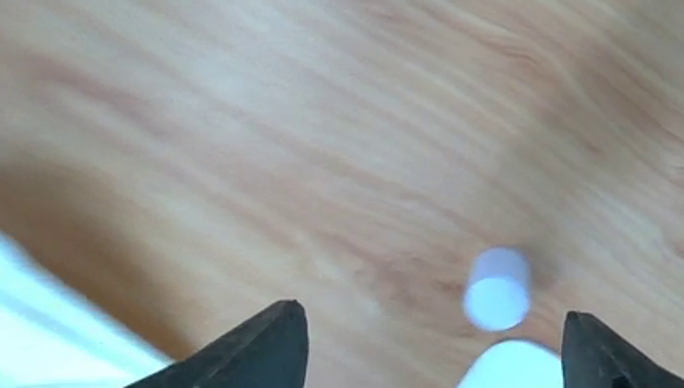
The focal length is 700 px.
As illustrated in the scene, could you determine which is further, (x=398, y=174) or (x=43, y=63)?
(x=43, y=63)

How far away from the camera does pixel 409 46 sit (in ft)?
0.699

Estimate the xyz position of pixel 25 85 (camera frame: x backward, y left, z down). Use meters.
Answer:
(-0.258, 0.104, -0.036)

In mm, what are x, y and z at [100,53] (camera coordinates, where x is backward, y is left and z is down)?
(-244, 76, -45)

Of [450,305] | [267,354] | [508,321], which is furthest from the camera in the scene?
[450,305]

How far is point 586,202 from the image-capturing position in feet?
0.707

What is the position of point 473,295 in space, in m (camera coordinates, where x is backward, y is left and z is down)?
(-0.217, -0.042, 0.032)

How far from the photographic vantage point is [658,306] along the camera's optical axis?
22.2 centimetres

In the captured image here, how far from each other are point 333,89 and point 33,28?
3.94 inches

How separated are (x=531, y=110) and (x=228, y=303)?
0.442 ft

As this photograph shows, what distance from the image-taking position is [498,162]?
219 mm

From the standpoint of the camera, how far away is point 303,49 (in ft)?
0.733

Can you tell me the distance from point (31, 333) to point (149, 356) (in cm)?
5.2

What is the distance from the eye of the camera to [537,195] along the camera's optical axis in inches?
8.64

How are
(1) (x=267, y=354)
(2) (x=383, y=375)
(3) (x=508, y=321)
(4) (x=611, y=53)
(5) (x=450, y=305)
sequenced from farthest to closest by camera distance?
1. (2) (x=383, y=375)
2. (5) (x=450, y=305)
3. (3) (x=508, y=321)
4. (4) (x=611, y=53)
5. (1) (x=267, y=354)

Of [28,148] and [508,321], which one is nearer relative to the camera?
[508,321]

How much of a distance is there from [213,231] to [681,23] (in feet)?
0.555

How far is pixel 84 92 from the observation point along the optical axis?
0.252 meters

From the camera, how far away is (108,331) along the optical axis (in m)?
0.286

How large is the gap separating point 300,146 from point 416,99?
43 millimetres

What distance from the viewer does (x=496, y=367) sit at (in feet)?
0.817

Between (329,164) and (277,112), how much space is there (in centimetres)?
2.3

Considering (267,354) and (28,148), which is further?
(28,148)
